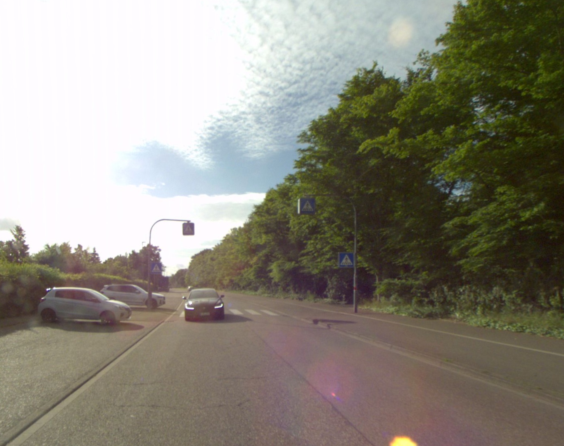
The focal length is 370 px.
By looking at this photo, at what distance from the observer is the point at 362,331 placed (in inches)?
520

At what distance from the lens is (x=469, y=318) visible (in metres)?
14.6

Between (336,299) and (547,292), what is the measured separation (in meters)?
17.6

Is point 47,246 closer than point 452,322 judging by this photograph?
No

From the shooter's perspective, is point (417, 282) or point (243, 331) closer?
point (243, 331)

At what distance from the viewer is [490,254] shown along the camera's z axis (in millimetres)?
14524

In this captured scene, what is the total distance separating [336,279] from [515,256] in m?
16.8

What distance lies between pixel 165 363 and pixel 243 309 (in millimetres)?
15785

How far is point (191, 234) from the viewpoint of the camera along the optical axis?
81.0ft

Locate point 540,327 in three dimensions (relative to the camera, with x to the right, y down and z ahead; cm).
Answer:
(700, 303, 1169)

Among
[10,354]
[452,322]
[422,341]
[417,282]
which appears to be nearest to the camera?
[10,354]

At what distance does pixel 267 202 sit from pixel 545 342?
31802 mm

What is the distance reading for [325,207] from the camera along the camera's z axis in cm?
2467

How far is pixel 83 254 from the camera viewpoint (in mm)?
29258

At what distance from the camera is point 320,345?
33.8 ft

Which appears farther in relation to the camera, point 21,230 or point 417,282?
point 21,230

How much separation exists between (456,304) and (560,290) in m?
2.90

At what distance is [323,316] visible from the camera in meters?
18.6

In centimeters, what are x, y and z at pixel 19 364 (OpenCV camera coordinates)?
(-571, 300, 682)

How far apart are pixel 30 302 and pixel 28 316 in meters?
0.71

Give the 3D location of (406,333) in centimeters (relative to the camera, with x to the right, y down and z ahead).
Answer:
(387, 361, 1260)

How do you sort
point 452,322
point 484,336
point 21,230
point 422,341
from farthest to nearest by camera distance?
point 21,230 → point 452,322 → point 484,336 → point 422,341

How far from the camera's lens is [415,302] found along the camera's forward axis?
16.5m
